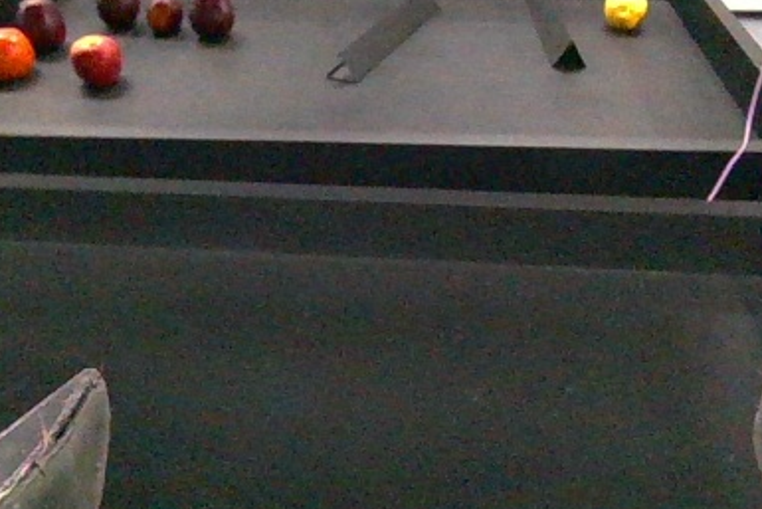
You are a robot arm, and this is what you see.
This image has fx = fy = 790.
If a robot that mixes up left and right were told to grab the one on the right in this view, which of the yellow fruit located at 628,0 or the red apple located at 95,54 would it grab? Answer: the red apple
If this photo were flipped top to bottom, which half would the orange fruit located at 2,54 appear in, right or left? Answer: left
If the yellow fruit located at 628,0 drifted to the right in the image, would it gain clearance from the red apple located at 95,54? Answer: yes
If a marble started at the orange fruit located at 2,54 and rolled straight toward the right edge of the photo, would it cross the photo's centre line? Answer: yes
